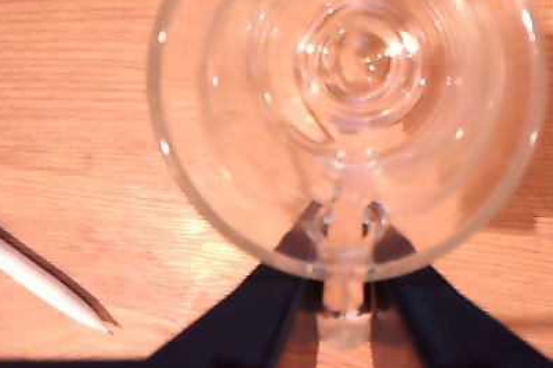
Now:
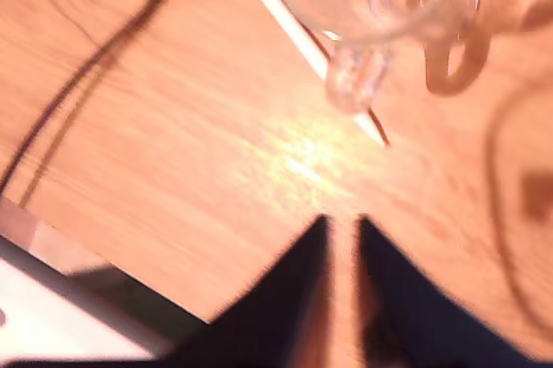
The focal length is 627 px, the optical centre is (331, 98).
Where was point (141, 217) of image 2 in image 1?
out of view
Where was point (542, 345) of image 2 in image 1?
out of view
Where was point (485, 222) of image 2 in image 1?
out of view
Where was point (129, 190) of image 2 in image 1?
out of view
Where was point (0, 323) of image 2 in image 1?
out of view
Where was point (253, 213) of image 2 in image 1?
out of view
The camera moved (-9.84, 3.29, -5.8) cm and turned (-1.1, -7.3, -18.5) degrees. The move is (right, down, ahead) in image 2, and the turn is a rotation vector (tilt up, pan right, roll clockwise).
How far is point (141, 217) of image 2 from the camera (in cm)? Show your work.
In image 1: out of view, so can't triangulate
Depth by eye ≈ 33.9 cm
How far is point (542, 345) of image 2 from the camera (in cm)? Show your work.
In image 1: out of view, so can't triangulate
Depth by eye ≈ 28.5 cm
